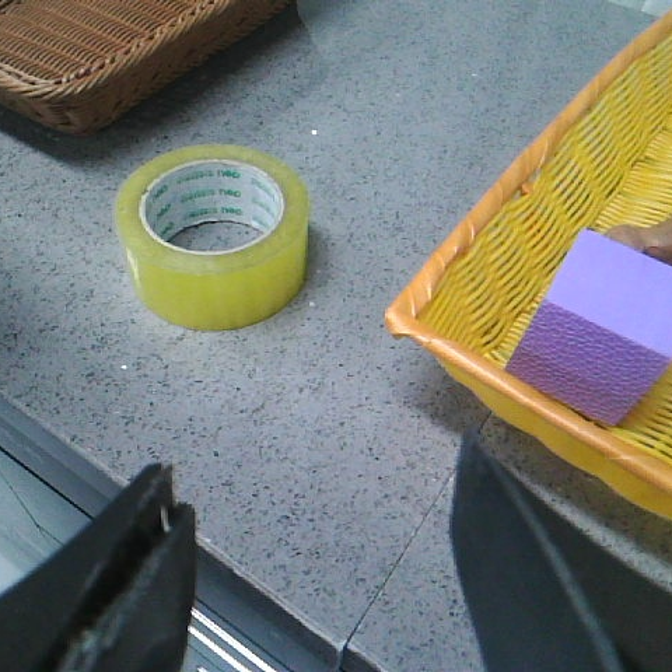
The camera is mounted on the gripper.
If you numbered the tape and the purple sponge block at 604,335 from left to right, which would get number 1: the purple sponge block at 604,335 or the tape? the tape
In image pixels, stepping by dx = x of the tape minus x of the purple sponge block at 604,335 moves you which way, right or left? left
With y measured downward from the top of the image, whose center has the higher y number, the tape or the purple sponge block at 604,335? the purple sponge block
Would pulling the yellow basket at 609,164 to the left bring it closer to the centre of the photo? yes
